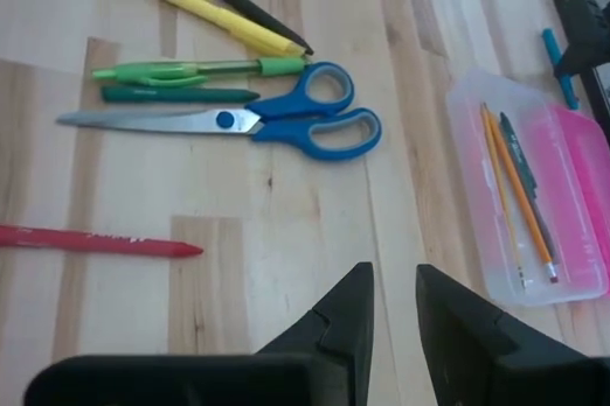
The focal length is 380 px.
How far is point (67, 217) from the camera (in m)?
0.17
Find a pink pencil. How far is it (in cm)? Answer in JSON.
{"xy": [4, 235], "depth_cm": 15.7}
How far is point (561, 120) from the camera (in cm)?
45.3
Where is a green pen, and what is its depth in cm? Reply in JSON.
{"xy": [175, 74], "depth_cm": 21.8}
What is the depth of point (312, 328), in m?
0.07
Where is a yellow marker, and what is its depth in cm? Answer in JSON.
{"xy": [274, 46], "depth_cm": 26.4}
